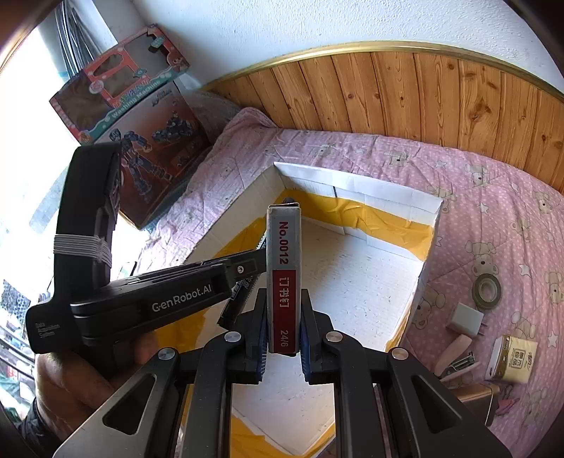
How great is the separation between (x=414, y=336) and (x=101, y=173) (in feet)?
1.031

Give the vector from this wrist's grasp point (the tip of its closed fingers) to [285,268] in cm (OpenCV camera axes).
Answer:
(0.0, -2.4, -3.7)

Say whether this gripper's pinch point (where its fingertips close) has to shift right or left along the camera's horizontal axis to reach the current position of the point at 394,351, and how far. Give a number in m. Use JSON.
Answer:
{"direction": "right", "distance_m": 0.042}

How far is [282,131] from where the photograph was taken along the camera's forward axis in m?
0.611

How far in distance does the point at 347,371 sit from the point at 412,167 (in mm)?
412

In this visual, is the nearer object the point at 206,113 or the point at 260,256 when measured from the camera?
the point at 260,256

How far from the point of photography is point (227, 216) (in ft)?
0.861

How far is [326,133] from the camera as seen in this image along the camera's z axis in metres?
0.521

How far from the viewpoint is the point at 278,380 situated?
0.231m

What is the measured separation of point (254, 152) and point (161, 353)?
1.975 feet

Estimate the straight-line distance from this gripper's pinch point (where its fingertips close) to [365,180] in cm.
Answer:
15.3

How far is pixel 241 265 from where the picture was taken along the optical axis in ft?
0.493

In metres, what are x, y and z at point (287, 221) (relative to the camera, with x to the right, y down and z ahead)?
(0.002, -0.007, 0.092)

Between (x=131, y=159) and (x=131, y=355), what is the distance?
2.241ft

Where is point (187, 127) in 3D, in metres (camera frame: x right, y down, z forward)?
(-0.352, -0.415, 0.676)

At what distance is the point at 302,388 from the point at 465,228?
1.061ft

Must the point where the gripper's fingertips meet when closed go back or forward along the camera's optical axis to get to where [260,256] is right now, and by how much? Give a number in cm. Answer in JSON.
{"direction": "forward", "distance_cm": 3.8}

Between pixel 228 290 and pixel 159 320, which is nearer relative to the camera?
pixel 159 320

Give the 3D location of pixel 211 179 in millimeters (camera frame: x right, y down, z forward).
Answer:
(-202, -170, 586)

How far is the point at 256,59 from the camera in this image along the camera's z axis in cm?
44.3

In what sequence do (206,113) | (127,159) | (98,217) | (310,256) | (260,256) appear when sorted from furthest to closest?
(206,113) > (127,159) > (310,256) > (260,256) > (98,217)

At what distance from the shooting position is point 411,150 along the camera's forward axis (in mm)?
374

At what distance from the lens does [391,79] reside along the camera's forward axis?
1.027 ft

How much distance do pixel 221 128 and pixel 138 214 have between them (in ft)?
1.358

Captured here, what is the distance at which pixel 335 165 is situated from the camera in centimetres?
43.1

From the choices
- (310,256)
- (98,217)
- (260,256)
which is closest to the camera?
(98,217)

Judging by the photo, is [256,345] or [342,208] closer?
[256,345]
